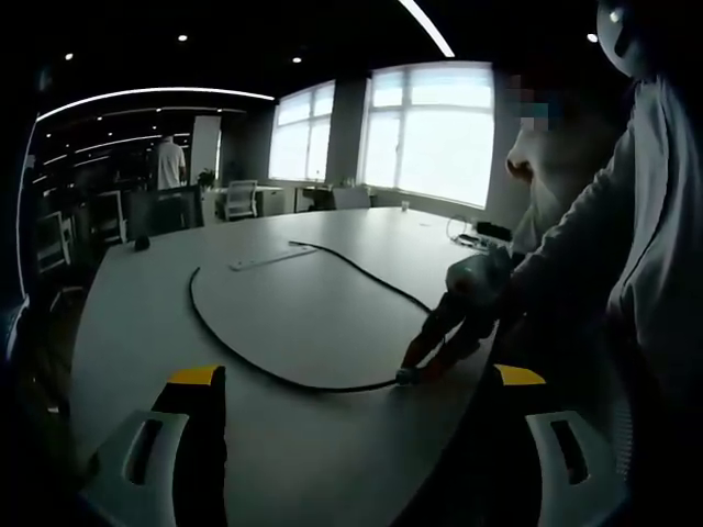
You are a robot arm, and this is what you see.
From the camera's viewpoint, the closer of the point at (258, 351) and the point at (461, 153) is the point at (258, 351).
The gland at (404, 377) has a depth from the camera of 0.26 m.
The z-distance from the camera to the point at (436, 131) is 2.22 m.
